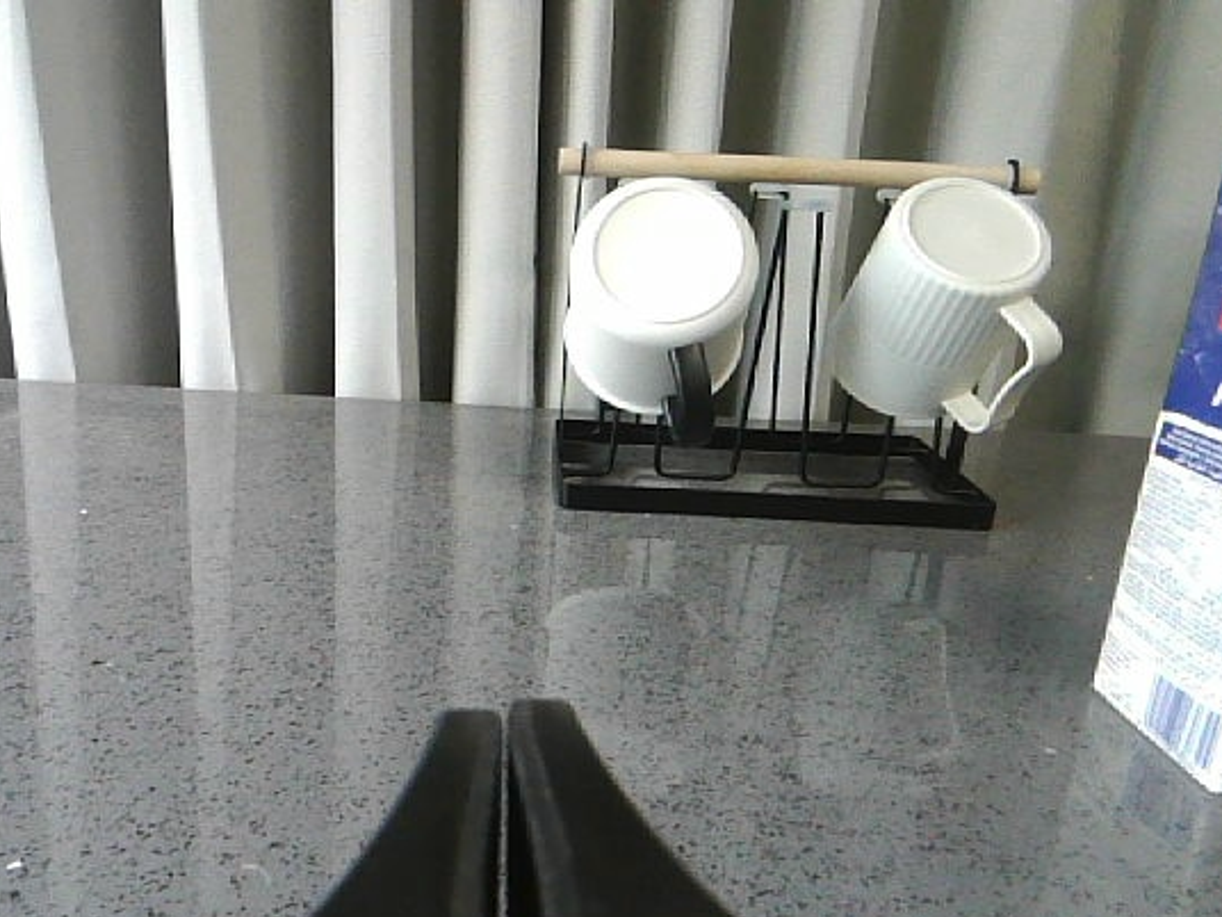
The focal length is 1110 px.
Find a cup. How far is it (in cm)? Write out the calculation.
Position in the image: (954, 263)
Endpoints: (903, 417), (1017, 201)
Apparent span = √((1017 − 903)² + (417 − 201)²) = 244 px
Physical span ≈ 11.4 cm
Distance from the camera = focal length × physical span / apparent span = 1110 × 11.4 / 244 = 51.9 cm
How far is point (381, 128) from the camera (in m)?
0.716
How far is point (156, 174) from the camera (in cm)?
78.0
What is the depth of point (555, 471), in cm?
62.3
